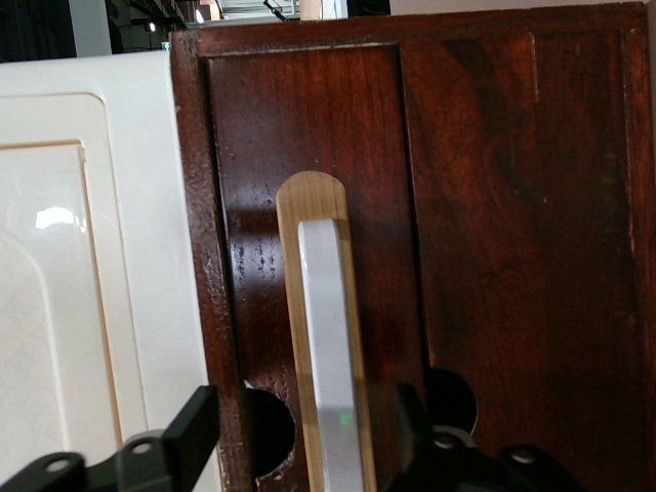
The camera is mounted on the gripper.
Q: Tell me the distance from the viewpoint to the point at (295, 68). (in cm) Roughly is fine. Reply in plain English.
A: From the viewpoint of this photo, the point at (295, 68) is 16 centimeters away.
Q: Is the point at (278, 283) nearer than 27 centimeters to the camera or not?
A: Yep
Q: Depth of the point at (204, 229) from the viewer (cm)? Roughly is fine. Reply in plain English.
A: The point at (204, 229) is at a depth of 16 centimeters.
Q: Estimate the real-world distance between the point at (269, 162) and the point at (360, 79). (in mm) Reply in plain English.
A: The point at (360, 79) lies at a distance from the point at (269, 162) of about 50 millimeters.
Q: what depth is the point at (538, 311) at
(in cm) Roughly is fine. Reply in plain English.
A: From where the picture was taken, the point at (538, 311) is about 17 centimeters away.
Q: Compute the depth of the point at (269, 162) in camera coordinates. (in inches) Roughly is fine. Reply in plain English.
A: From the lens, the point at (269, 162) is about 6 inches away.
